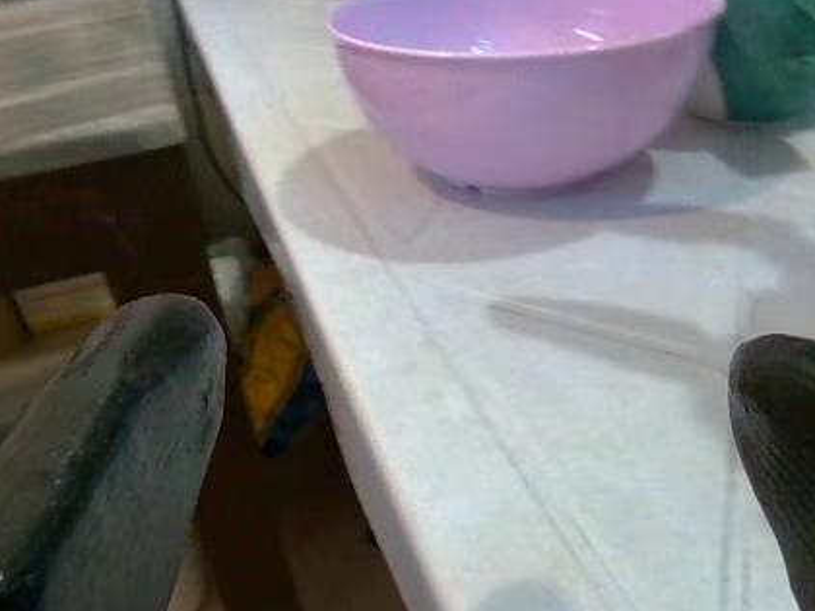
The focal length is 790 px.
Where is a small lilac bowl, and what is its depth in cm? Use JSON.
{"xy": [515, 78], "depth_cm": 23.2}
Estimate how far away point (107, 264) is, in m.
0.444
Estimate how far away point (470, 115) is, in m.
0.249
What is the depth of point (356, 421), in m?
0.205
